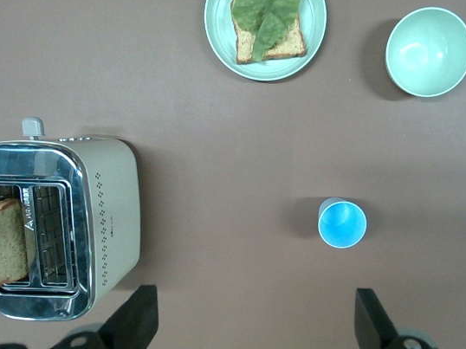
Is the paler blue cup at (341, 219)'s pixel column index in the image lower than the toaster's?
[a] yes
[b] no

b

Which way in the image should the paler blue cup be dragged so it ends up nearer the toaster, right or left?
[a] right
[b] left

b

